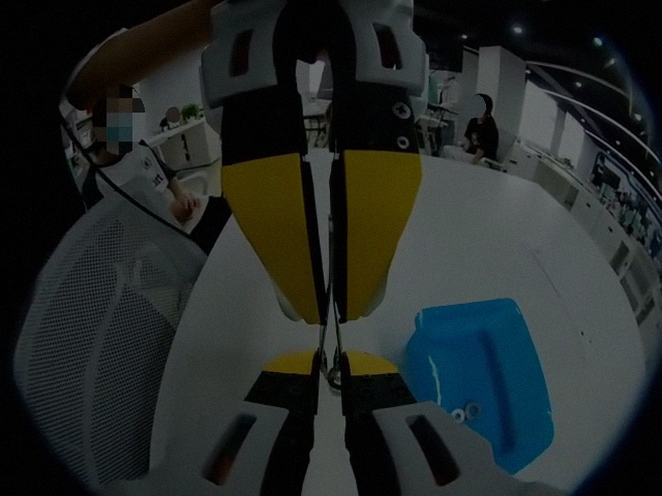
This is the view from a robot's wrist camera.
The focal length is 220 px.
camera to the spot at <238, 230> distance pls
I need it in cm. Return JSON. {"value_cm": 32.2}
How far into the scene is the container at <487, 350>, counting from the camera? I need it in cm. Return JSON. {"value_cm": 17.5}
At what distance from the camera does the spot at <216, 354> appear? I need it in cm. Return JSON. {"value_cm": 17.7}
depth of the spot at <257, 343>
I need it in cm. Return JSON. {"value_cm": 19.2}
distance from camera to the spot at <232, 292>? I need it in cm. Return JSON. {"value_cm": 23.5}
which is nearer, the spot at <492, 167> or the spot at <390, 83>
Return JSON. {"value": "spot at <390, 83>"}
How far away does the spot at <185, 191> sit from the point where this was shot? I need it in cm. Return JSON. {"value_cm": 69.4}
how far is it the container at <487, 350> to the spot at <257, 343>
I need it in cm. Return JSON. {"value_cm": 24.3}
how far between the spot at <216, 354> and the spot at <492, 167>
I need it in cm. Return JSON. {"value_cm": 226.2}
